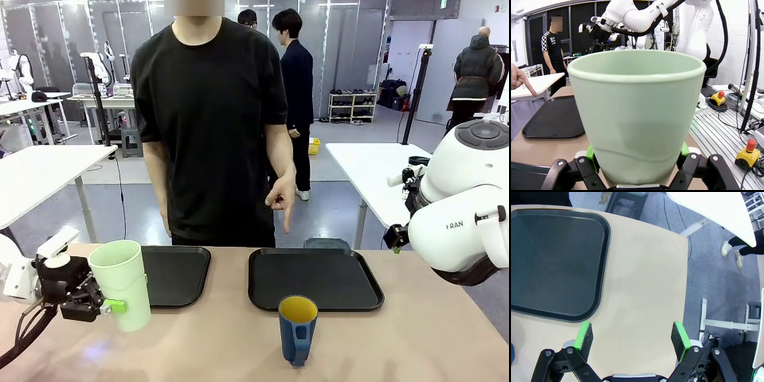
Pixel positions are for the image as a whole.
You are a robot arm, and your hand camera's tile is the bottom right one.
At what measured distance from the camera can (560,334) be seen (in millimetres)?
280

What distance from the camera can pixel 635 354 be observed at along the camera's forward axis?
1.079 ft

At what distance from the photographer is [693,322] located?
130.1 centimetres

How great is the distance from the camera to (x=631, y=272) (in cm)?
34.2

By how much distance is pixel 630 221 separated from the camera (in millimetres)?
352

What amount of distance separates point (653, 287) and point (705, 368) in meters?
0.276

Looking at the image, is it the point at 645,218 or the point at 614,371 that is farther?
the point at 645,218

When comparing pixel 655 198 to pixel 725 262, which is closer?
pixel 655 198

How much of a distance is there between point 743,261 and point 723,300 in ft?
2.669

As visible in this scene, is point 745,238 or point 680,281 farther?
point 745,238

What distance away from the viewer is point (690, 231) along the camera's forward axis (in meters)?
0.747

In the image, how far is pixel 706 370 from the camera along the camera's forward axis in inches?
3.40

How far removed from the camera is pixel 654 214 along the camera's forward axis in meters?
1.318

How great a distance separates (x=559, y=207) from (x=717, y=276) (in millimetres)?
1607

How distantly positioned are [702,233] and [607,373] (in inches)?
64.93

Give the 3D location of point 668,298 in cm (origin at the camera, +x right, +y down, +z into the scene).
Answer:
(8.0, 2.1, 36.6)

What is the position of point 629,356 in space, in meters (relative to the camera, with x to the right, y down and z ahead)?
(-0.020, 0.161, 0.325)

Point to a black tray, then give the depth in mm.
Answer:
(551, 259), 283 mm
